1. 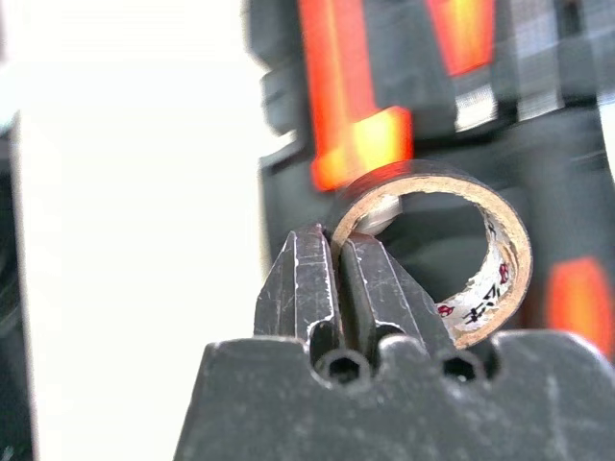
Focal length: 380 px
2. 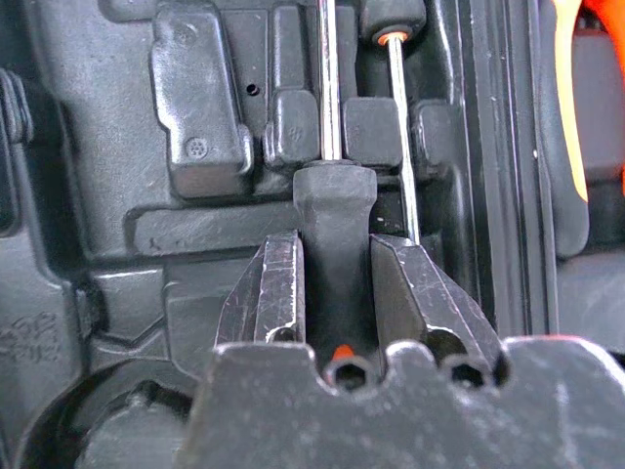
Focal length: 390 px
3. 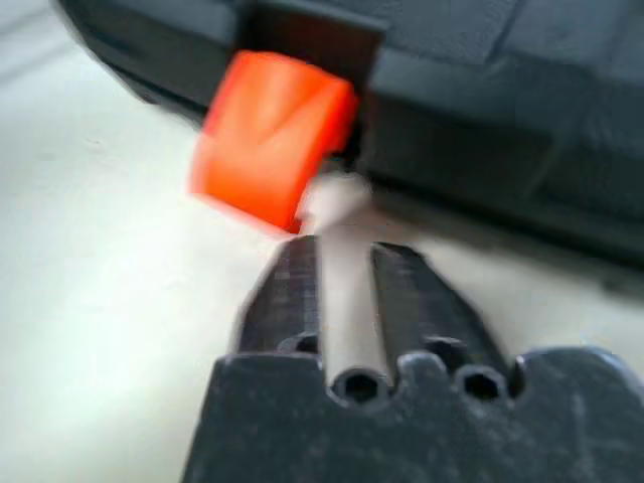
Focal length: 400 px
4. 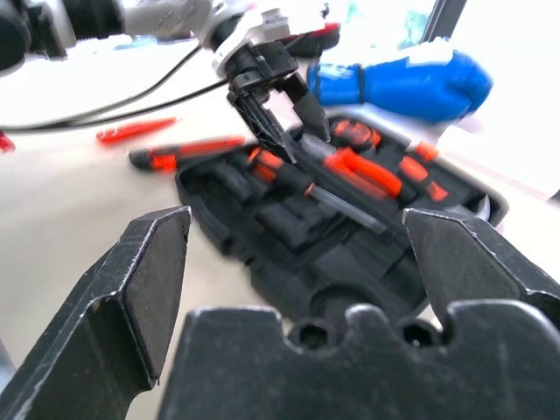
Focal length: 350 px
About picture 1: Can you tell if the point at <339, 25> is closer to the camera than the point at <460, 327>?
no
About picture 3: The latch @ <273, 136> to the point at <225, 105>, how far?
approx 0.013 metres
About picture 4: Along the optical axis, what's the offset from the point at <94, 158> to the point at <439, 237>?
Depth difference is -0.287 metres.
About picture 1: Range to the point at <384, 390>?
Close to 0.049 metres.
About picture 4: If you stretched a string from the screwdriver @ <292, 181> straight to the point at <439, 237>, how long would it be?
~0.251 metres
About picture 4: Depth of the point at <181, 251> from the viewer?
Looks like 0.093 metres.
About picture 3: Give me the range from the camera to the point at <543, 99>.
I'd say 0.071 metres.
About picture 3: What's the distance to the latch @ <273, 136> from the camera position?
0.086 metres, roughly.
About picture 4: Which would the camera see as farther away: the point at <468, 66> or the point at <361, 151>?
Farther: the point at <468, 66>
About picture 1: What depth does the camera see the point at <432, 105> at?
The depth is 0.118 metres.
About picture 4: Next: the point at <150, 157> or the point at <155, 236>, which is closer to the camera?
The point at <155, 236> is nearer.
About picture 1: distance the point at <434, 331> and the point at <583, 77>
Close to 0.096 metres.
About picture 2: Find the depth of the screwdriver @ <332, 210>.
It's 0.089 metres away.
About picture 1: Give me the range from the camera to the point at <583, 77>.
The depth is 0.107 metres.
